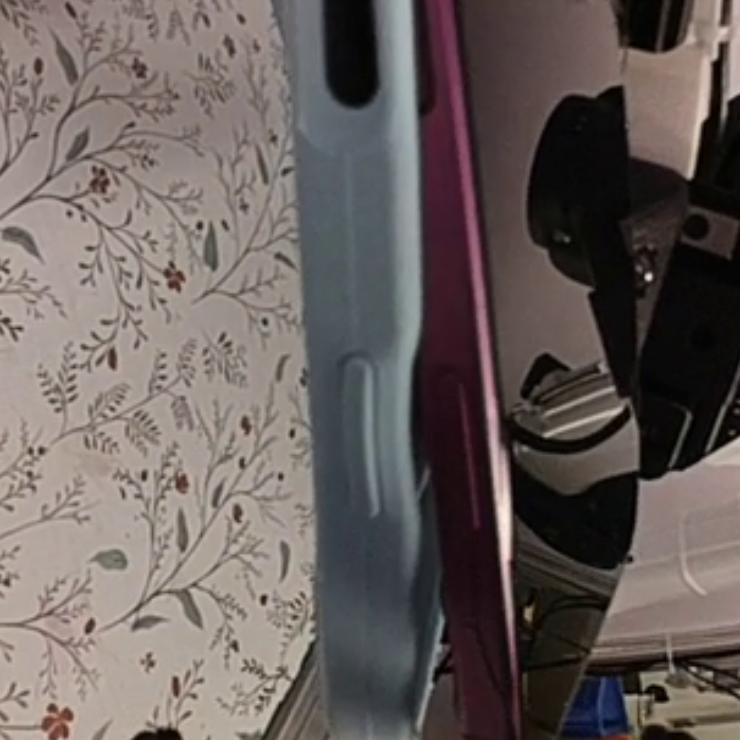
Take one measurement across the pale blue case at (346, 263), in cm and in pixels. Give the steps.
True size ≈ 1.1 cm
Endpoints: (305, 265), (422, 261)
Size in pixels = √((422 - 305)² + (265 - 261)²) = 117 px
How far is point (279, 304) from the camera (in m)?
0.577
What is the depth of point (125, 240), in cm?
42.3
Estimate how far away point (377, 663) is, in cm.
9.4
